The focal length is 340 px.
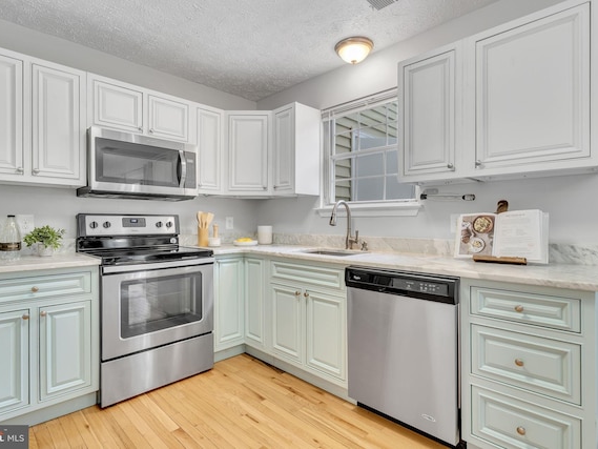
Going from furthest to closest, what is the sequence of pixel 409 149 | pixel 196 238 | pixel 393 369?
pixel 196 238
pixel 409 149
pixel 393 369

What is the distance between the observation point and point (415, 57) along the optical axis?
7.30 feet

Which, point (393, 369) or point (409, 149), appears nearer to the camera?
point (393, 369)

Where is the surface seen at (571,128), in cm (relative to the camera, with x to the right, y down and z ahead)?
(130, -46, 168)

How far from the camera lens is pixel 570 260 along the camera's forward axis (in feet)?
6.24

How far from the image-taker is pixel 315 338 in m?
2.38

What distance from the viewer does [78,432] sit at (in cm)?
188

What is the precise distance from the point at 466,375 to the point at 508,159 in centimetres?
114

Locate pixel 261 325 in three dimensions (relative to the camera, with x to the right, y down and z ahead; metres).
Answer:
(-0.31, 0.82, 2.80)

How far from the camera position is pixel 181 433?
188 cm

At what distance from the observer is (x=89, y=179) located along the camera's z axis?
2.38m

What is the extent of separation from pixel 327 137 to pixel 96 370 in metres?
2.64

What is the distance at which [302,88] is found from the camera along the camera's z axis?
3.49 meters

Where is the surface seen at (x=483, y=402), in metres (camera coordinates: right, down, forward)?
(0.87, 0.84, 1.64)

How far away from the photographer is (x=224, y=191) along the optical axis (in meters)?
3.26

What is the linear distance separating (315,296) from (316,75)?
214 centimetres

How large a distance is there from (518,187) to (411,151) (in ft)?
2.17

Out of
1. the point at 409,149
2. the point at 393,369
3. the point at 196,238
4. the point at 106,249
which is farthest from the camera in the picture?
the point at 196,238

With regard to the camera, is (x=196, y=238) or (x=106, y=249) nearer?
(x=106, y=249)

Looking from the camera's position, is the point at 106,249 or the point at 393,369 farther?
the point at 106,249

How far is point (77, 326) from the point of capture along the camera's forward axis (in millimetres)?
2055

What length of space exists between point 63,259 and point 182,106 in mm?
1544

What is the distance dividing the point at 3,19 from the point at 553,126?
350cm
